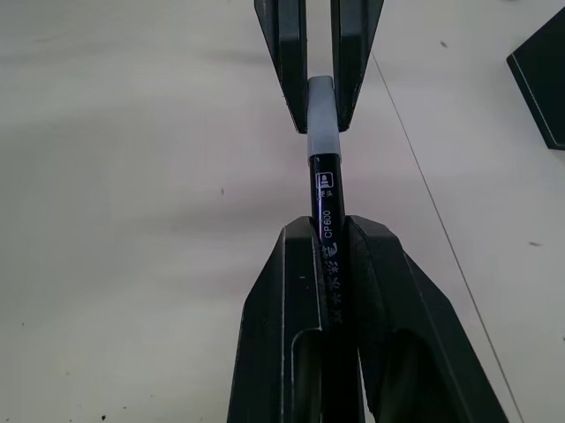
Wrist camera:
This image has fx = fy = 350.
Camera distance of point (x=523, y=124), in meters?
0.339 meters
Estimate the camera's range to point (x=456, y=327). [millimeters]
61 millimeters
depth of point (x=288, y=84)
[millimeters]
107 millimeters
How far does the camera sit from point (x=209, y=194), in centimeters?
21.2 centimeters
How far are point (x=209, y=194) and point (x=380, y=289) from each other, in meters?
0.163 meters
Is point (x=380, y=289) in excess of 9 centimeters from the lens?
No
